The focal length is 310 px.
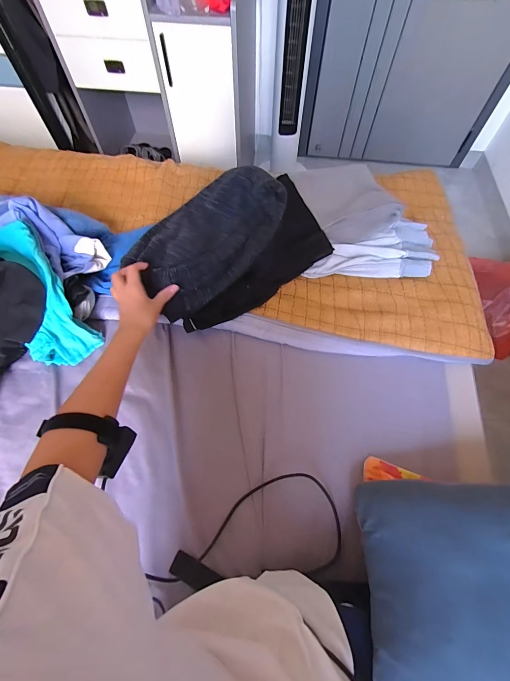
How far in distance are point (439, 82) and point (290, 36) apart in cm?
80.9

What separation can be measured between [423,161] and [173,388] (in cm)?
196.1

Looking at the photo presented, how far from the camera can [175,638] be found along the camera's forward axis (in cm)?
26.0

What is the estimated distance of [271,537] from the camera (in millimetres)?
504

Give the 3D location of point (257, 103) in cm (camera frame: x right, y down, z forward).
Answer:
(1.4, -121.3, 156.7)

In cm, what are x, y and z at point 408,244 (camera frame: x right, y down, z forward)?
(36.3, -22.8, 72.5)

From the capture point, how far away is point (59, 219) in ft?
2.222

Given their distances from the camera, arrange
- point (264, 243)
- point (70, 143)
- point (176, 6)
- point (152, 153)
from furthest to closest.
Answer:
point (152, 153) → point (70, 143) → point (176, 6) → point (264, 243)

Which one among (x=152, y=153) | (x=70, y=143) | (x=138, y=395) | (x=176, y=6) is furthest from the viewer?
(x=152, y=153)

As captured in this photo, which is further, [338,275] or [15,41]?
[15,41]

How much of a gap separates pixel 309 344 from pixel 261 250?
0.786ft

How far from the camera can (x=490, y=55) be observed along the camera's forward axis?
1355mm

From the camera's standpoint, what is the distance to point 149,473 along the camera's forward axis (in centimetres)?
53.3

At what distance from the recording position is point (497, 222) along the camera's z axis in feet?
4.915

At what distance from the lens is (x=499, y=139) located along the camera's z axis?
5.098 ft

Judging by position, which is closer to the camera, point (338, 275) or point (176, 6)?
point (338, 275)

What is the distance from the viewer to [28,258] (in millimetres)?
586

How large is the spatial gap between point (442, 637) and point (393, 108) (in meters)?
2.036

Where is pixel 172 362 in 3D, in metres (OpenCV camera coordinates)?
(-0.169, 0.046, 0.629)

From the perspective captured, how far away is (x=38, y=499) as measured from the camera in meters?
0.267

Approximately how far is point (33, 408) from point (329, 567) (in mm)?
599

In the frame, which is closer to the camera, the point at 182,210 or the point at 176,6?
the point at 182,210

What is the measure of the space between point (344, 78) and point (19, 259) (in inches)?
66.24
